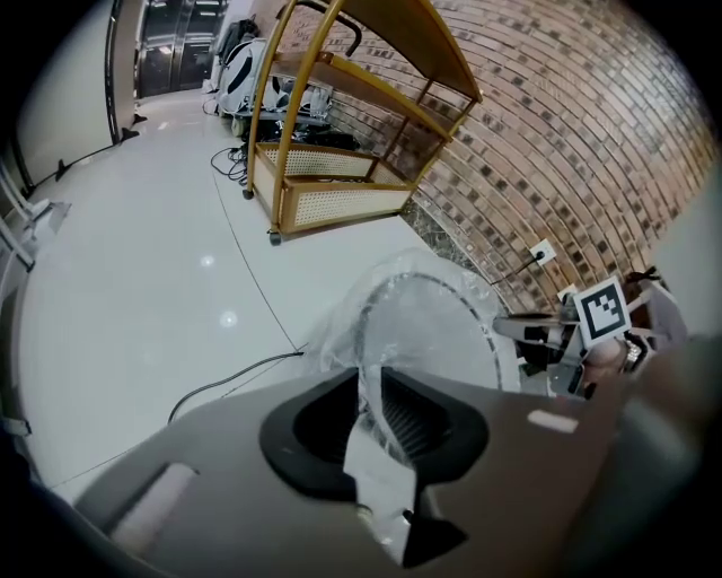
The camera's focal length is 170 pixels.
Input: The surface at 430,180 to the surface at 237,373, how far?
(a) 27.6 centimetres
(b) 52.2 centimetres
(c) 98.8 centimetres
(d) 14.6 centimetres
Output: (c) 98.8 centimetres
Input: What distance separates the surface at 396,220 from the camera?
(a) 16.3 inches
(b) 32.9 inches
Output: (b) 32.9 inches
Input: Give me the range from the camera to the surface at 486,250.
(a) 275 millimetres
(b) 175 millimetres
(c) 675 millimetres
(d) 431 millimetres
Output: (c) 675 millimetres
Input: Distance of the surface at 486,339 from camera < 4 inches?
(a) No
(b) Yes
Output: (a) No
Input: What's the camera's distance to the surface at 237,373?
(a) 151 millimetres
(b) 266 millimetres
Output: (b) 266 millimetres
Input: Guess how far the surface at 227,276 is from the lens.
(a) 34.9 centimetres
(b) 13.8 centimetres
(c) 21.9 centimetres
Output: (a) 34.9 centimetres
